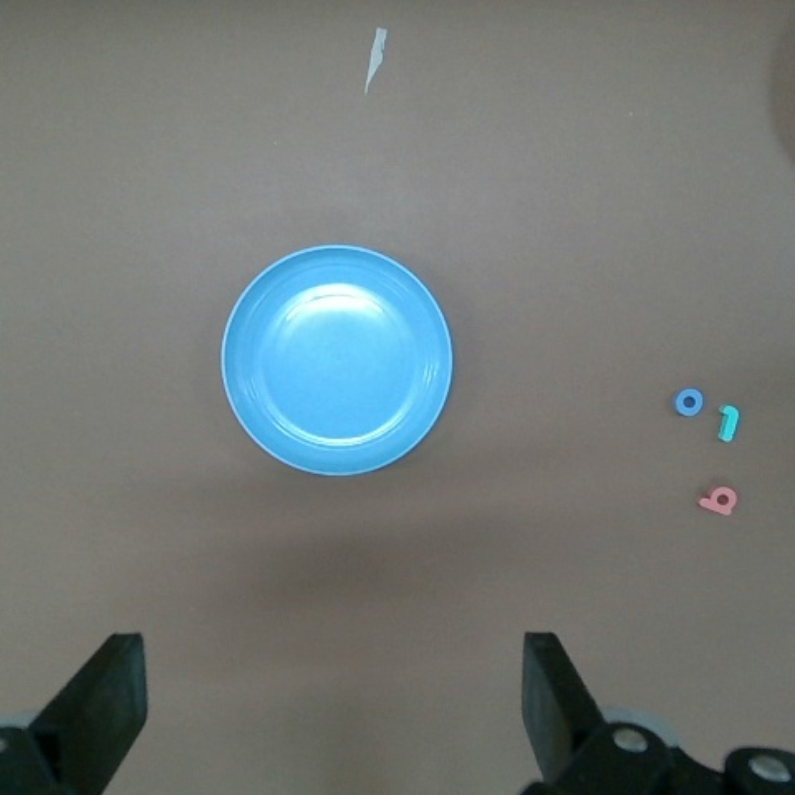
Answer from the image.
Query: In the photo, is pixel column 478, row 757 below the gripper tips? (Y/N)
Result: Y
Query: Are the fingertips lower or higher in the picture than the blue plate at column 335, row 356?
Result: Lower
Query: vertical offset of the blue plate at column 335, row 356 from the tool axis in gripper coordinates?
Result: Up 2.7 inches
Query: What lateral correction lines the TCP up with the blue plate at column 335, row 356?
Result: Left 1.0 inches
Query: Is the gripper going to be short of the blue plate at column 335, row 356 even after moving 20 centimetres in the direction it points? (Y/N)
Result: Y
